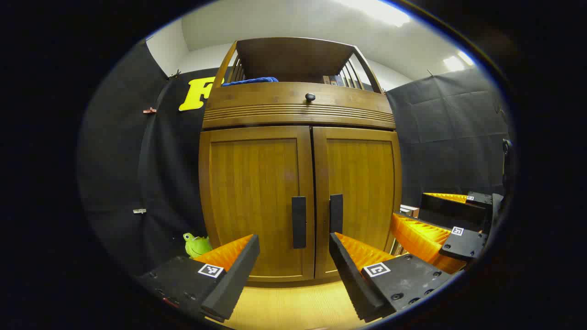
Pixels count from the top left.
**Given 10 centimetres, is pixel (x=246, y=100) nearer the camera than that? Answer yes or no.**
No.

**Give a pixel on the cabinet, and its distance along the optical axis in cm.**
(x=300, y=174), 33.7 centimetres

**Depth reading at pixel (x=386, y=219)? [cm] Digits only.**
34.0

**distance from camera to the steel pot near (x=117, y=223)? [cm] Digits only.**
Not visible.

